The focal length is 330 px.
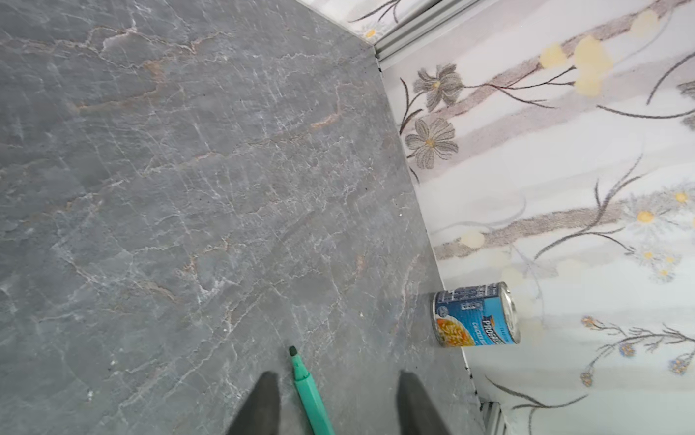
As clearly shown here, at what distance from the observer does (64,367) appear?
16.8 cm

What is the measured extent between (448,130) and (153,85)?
0.555 metres

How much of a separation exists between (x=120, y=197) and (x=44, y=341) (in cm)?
8.1

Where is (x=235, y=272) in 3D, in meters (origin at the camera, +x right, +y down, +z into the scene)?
(-0.089, 0.040, 0.263)

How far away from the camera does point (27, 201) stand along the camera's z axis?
169 millimetres

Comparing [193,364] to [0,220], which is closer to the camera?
[0,220]

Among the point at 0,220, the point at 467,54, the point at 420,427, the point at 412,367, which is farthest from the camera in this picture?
the point at 467,54

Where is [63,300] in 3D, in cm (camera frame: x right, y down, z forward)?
(-15.0, 4.1, 17.3)

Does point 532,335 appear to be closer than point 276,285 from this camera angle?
No

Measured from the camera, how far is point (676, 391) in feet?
1.817

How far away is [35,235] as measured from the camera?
0.168 m

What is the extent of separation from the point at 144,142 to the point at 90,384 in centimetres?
13.9

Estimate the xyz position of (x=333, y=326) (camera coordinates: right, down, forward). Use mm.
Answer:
(-15, 103, 343)

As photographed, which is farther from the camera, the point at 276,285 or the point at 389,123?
the point at 389,123

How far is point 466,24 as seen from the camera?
2.025 feet

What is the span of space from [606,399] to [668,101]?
473 millimetres

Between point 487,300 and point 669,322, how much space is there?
12.19 inches

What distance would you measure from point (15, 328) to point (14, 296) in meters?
0.014

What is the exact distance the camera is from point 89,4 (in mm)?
213

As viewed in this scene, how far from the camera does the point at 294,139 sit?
0.363 meters

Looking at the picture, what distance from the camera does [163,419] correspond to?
0.200 meters

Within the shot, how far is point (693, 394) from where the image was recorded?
1.784 feet

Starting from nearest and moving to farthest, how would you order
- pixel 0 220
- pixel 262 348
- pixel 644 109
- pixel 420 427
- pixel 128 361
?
1. pixel 420 427
2. pixel 0 220
3. pixel 128 361
4. pixel 262 348
5. pixel 644 109
